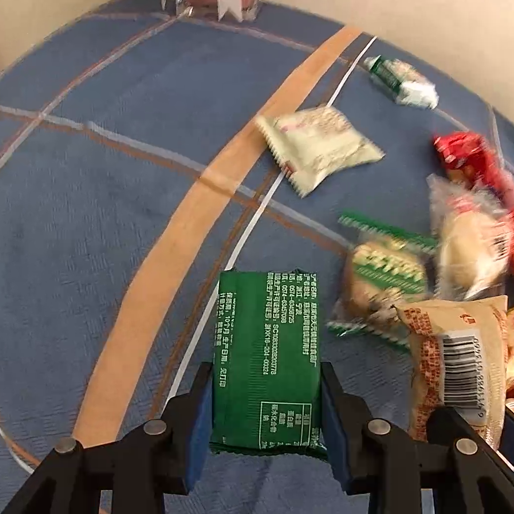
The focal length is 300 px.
The green packet @ column 266, row 348 and the table @ column 67, row 230 are five inches apart.
The distance from the camera to the table @ column 67, row 230 is five inches.
The camera is separated from the green packet @ column 266, row 348 by four inches.
